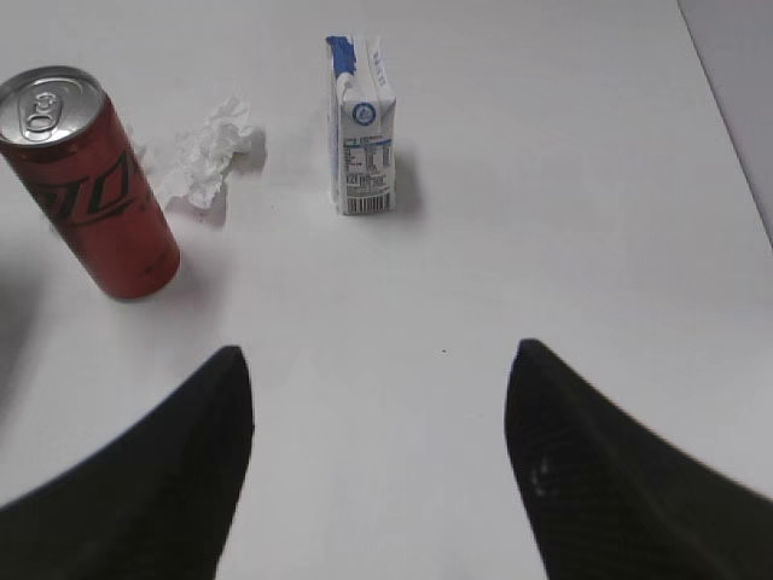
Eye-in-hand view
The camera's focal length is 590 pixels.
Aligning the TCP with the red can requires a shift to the left.
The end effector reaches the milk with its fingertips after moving 1 centimetre to the left, 0 centimetres up and 26 centimetres forward.
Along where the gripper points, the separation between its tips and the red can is 19 centimetres.
